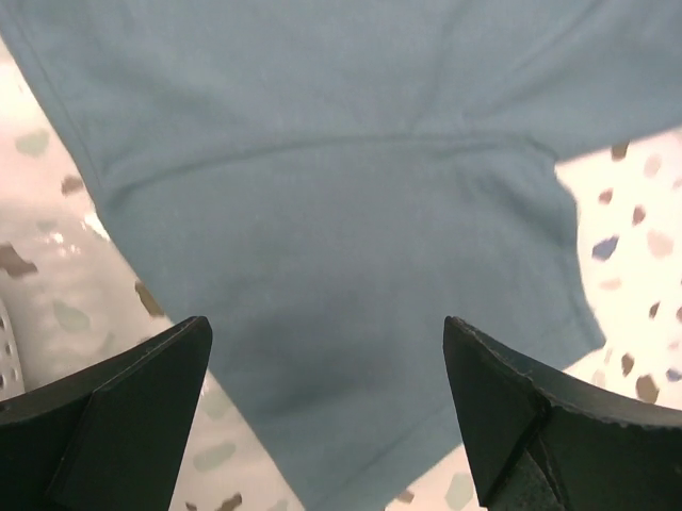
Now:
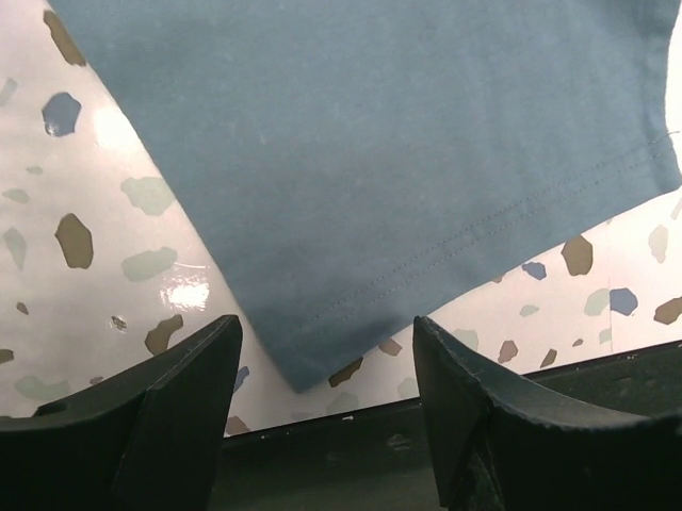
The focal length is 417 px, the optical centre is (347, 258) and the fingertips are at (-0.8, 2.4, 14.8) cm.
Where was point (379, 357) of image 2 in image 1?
[398, 506]
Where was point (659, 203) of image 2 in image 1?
[593, 356]
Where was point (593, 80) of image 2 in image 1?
[529, 277]
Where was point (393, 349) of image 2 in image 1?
[408, 498]
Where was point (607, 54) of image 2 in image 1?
[536, 257]
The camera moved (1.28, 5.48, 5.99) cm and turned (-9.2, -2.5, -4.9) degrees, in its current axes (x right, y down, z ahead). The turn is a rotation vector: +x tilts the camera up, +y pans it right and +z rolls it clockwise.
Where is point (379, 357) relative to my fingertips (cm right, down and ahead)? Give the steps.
Match in image 1: (398, 506)
Lens distortion: small
Corrected for the turn = (398, 506) rotated by (9.2, 2.5, 4.9) degrees = (395, 427)
Shift in y = 427 - 357 = 70 px
Pixels from centre = 427 - 258 = 169 px
Depth = (focal length × move down - pixels from centre × move ahead) / shift = (417 × 5.48 - 169 × 5.99) / 70 = (2285.16 - 1012.31) / 70 = 1272.85 / 70 = 18.2 cm
Right of the camera = (x - centre x) × depth / focal length = (379 - 347) × 18.2 / 417 = 1.4 cm
Down from the camera = (y - centre y) × depth / focal length = (357 - 258) × 18.2 / 417 = 4.3 cm
Offset = (right, down, depth) - fingertips = (1.4, 4.3, 18.2) - (-0.8, 2.4, 14.8) = (2.2, 1.9, 3.4) cm
Between the fingers? no
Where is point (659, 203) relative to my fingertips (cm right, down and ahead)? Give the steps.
Match in image 1: (593, 356)
Lens distortion: small
Corrected for the turn = (593, 356) rotated by (9.2, 2.5, 4.9) degrees = (604, 310)
Shift in y = 310 - 203 = 107 px
Pixels from centre = 310 - 258 = 52 px
Depth = (focal length × move down - pixels from centre × move ahead) / shift = (417 × 5.48 - 52 × 5.99) / 107 = (2285.16 - 311.48) / 107 = 1973.68 / 107 = 18.4 cm
Right of the camera ≈ 13.9 cm
Down from the camera ≈ -2.5 cm
Offset = (right, down, depth) - fingertips = (13.9, -2.5, 18.4) - (-0.8, 2.4, 14.8) = (14.7, -4.9, 3.6) cm
Between the fingers? no
